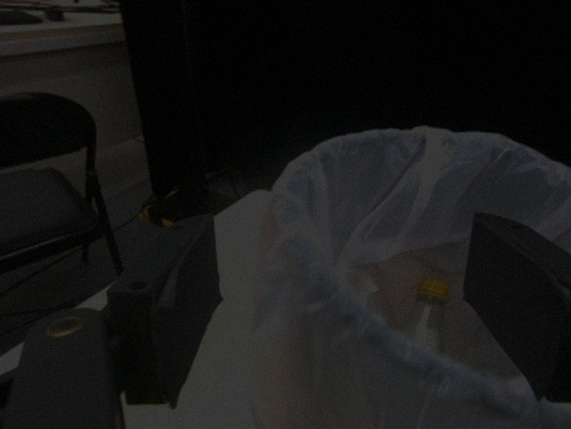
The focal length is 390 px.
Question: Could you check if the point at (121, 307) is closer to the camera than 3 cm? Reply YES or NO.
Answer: NO

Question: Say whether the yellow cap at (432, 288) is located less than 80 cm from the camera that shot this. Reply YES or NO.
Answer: YES

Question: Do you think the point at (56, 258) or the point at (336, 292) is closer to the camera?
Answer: the point at (336, 292)

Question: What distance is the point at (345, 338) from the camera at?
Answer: 14.4 cm

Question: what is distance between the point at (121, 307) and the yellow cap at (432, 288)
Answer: 33.1 cm

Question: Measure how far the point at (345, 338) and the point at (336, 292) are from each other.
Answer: 1.8 cm

